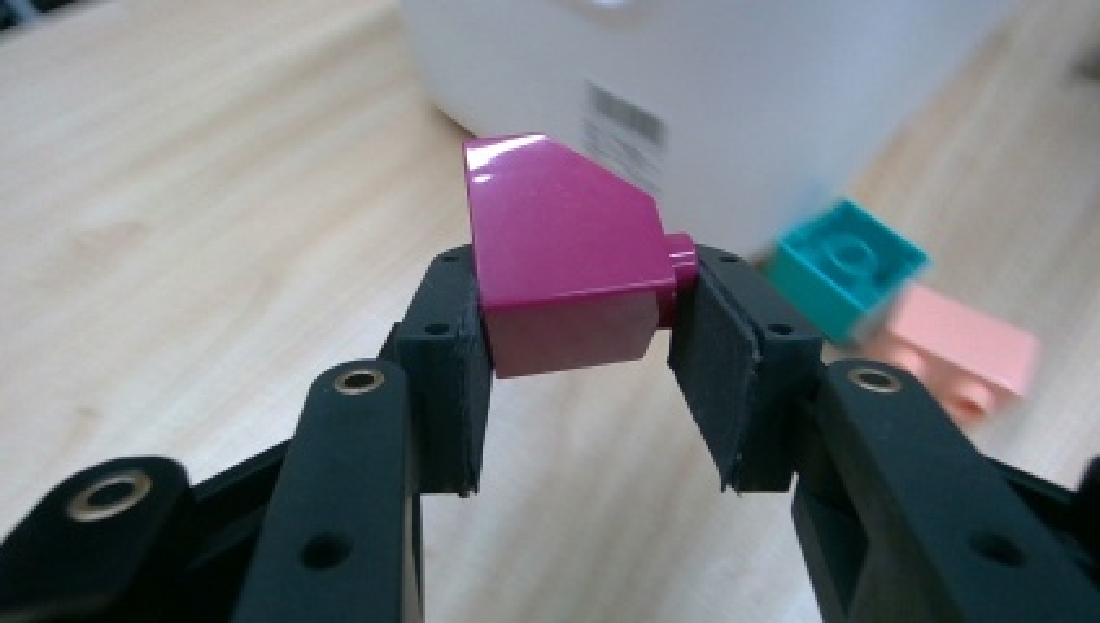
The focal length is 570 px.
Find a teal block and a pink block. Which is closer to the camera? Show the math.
Teal block: pixel (847, 266), depth ≈ 17.5 cm
Pink block: pixel (968, 359), depth ≈ 13.7 cm
Depths: 13.7 < 17.5
Closer to the camera: pink block
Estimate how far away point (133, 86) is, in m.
0.260
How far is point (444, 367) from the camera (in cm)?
7.7
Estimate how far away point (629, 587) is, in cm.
13.9
